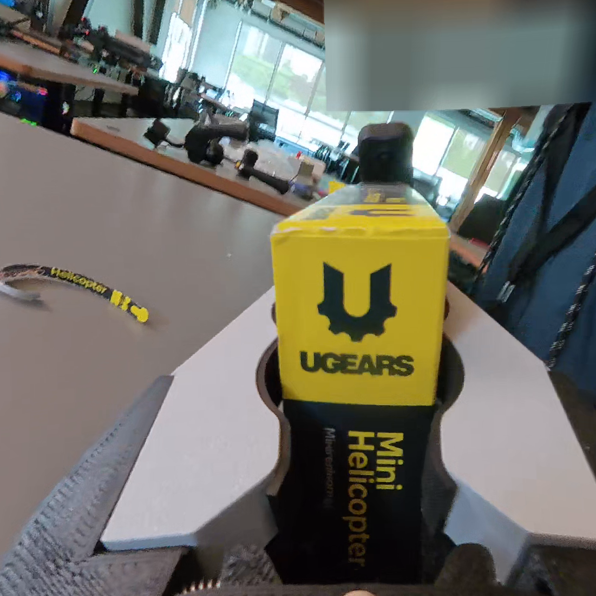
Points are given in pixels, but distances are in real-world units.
how far between pixel column 278, row 586 and pixel column 405, row 381
51 millimeters
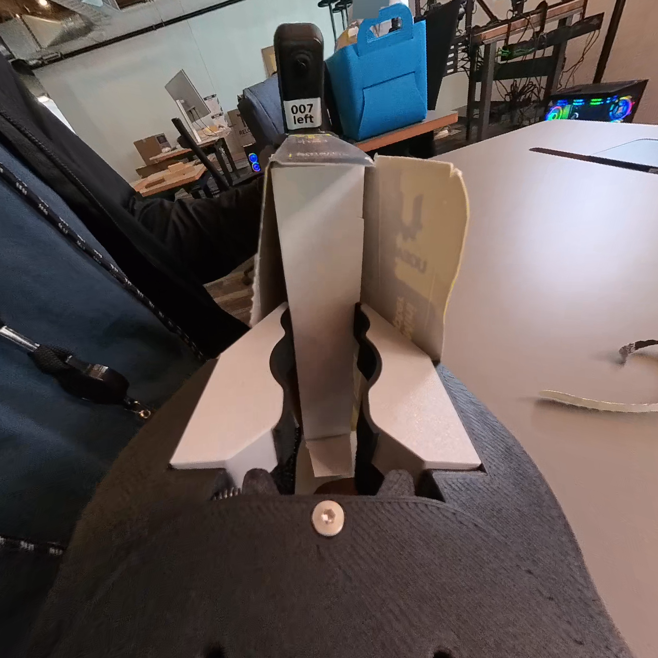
how far between pixel column 504, row 613 and pixel column 77, row 409
210 millimeters
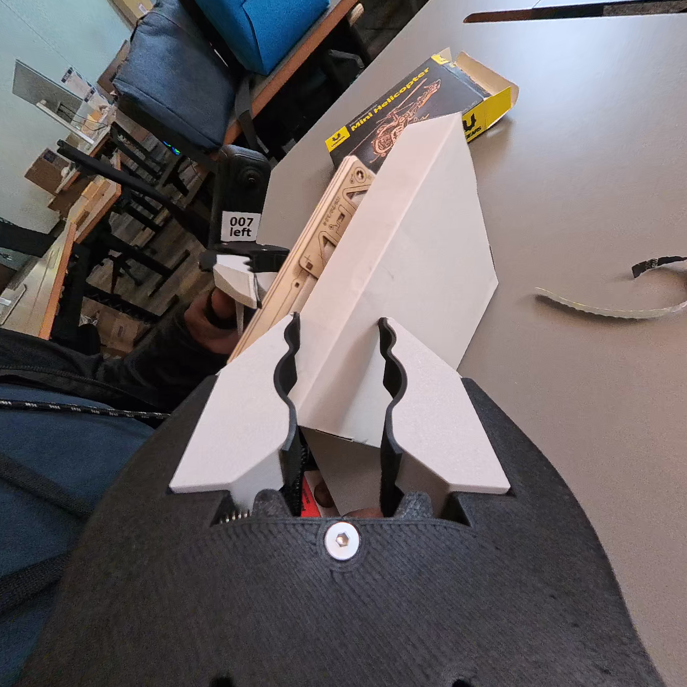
how far between pixel column 189, row 214 and pixel column 313, row 355
1574 millimeters
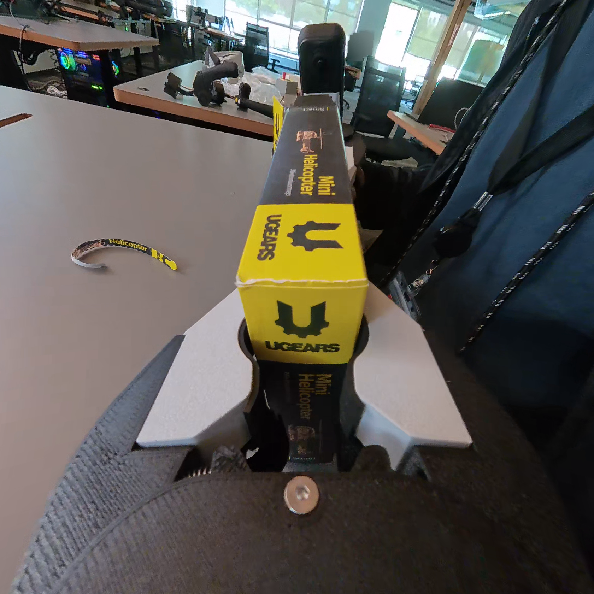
how far between pixel column 327, row 318 and pixel column 469, row 3
7415 millimeters
